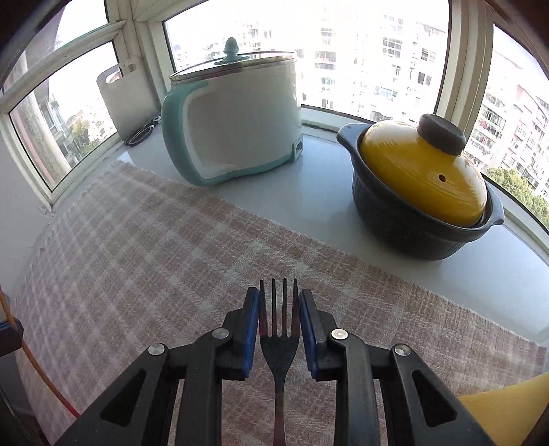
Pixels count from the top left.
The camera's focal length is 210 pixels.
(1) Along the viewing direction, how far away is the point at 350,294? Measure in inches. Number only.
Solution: 6.7
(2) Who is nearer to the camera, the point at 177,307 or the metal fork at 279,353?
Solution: metal fork at 279,353
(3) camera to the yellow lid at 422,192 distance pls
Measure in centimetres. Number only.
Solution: 12.6
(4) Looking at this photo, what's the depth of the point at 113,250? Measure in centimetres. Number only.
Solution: 21.8
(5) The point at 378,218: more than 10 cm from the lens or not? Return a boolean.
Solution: true
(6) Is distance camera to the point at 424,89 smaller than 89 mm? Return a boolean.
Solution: false
